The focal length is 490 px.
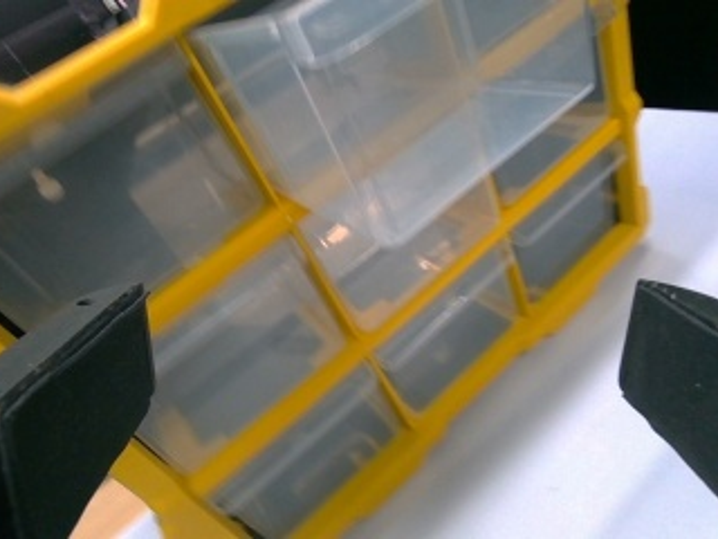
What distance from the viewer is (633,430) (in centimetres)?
30.5

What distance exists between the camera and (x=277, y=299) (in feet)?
0.785

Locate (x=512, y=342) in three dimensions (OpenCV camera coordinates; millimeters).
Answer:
(110, 53, 357)

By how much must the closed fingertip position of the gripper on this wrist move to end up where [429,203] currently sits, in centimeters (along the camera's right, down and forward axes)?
(2.0, -3.0, 5.3)

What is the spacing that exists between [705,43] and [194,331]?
53.70 inches

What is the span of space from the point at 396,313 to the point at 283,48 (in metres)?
0.186

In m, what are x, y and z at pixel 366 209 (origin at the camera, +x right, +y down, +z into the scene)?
(0.002, -0.019, 0.156)

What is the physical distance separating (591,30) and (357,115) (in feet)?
0.745

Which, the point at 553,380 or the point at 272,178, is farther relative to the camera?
the point at 553,380

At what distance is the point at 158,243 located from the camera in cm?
20.5

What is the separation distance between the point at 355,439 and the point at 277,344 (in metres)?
0.102

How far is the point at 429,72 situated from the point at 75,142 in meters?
0.124

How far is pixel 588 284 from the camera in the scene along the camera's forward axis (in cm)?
37.8

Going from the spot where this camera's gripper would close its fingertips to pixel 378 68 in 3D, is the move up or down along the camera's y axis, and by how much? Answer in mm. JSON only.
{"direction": "up", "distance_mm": 65}

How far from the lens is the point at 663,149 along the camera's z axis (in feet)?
1.605

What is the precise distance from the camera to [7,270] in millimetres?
176

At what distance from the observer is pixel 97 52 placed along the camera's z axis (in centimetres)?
16.2

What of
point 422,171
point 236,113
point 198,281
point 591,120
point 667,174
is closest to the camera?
point 422,171

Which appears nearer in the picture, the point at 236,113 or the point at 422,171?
the point at 422,171

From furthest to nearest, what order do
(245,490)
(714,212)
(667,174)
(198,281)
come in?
(667,174) → (714,212) → (245,490) → (198,281)

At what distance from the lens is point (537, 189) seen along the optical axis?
1.058ft

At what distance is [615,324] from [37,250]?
364mm

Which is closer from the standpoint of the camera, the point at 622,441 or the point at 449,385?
the point at 622,441

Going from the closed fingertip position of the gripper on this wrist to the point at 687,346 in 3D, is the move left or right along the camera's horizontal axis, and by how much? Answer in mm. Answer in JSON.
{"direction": "right", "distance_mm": 47}

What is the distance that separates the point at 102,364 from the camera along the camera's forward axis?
0.072 metres

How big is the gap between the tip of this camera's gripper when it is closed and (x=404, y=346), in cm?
18.4

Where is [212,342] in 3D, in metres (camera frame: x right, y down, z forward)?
(-0.070, 0.035, 0.229)
